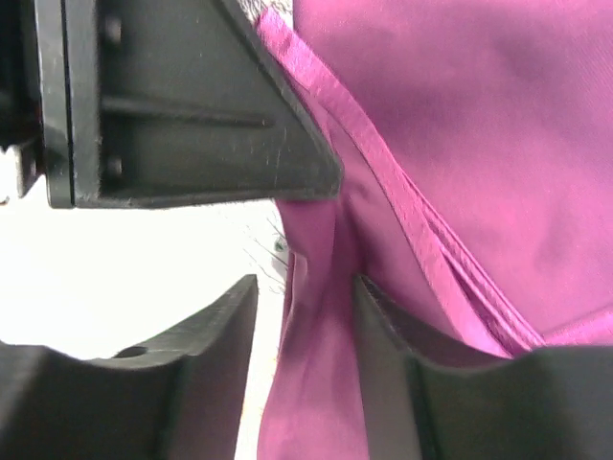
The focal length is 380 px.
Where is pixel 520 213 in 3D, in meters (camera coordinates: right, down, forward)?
(0.070, -0.007, 0.123)

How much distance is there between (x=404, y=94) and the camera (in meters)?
0.124

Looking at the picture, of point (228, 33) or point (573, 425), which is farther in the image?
point (228, 33)

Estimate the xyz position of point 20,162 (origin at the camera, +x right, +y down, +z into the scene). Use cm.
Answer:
(-4.9, -1.2, 6.4)

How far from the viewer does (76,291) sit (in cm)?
22.0

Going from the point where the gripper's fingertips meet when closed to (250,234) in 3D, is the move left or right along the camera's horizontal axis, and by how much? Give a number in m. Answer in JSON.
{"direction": "left", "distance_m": 0.023}

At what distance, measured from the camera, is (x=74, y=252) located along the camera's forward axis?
209 mm

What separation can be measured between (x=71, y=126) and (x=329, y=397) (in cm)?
15.1

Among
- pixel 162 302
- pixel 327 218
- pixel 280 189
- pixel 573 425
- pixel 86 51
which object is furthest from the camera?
pixel 162 302

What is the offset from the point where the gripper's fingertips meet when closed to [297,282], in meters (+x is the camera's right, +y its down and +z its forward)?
(-0.002, 0.000, 0.002)

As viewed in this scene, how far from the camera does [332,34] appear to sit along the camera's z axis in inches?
4.87

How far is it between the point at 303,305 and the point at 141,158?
0.282ft

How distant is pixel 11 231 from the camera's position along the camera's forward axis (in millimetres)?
222

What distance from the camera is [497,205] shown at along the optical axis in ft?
0.413

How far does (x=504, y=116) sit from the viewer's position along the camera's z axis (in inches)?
4.76

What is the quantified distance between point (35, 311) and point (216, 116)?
0.222m

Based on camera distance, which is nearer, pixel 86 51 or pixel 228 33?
pixel 86 51

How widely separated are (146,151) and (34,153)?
0.98 inches

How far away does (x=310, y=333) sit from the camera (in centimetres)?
16.2

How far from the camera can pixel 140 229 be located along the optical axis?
18.7cm

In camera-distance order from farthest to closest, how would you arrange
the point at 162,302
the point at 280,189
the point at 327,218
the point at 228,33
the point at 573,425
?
1. the point at 162,302
2. the point at 327,218
3. the point at 280,189
4. the point at 228,33
5. the point at 573,425

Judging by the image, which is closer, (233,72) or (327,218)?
(233,72)

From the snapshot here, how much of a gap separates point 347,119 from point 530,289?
86 mm

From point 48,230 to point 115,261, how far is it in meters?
0.048

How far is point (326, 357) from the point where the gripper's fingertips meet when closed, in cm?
4.1

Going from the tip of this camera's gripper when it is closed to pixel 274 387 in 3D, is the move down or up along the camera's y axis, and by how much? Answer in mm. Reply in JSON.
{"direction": "down", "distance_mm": 55}

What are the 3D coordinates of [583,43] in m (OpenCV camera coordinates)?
(0.079, -0.054, 0.106)
